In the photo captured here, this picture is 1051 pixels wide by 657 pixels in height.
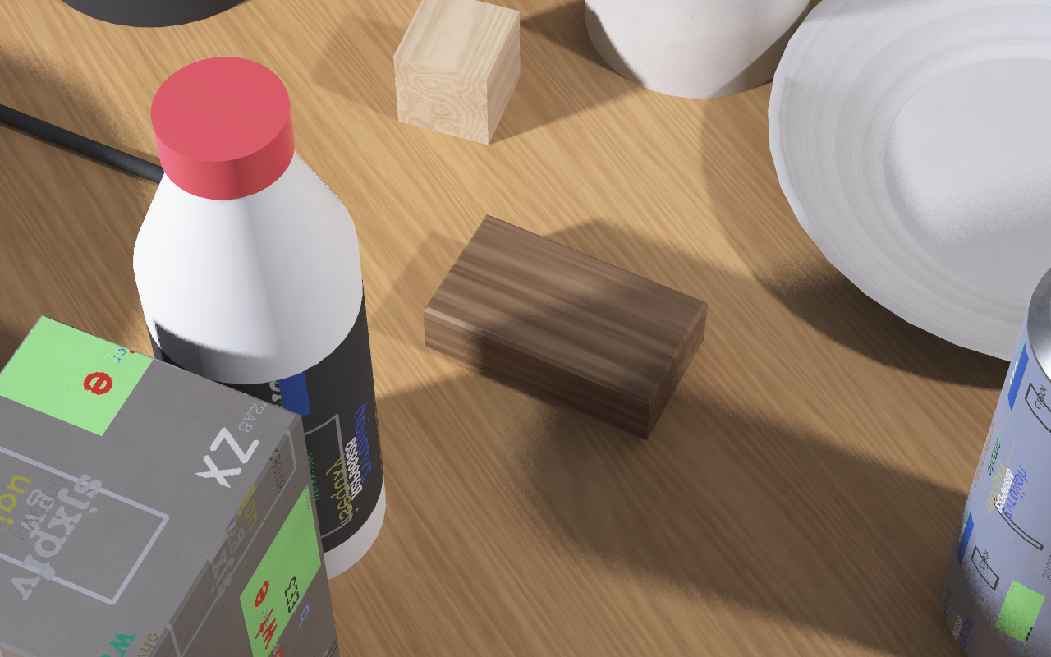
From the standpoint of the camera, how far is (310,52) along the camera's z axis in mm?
703

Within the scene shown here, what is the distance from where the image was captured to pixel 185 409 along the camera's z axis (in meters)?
0.47

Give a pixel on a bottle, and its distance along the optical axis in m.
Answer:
(263, 282), 0.486 m

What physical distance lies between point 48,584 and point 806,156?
29.4 centimetres

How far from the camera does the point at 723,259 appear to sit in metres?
0.65

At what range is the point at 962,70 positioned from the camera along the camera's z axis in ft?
2.27

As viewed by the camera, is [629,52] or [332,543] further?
[629,52]

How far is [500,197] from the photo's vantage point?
0.67m

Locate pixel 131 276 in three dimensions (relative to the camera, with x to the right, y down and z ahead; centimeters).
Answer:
(-11.9, -1.6, 65.0)

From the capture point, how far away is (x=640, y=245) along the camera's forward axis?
657 millimetres

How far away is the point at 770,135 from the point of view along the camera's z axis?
0.65m

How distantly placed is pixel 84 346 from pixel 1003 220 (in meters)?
0.30

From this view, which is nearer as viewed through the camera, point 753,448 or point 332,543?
point 332,543

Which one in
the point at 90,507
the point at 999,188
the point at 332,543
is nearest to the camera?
the point at 90,507

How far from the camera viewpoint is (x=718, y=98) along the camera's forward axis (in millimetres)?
691

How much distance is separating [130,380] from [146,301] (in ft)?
0.09

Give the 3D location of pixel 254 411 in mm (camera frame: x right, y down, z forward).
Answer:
(-60, 18, 474)
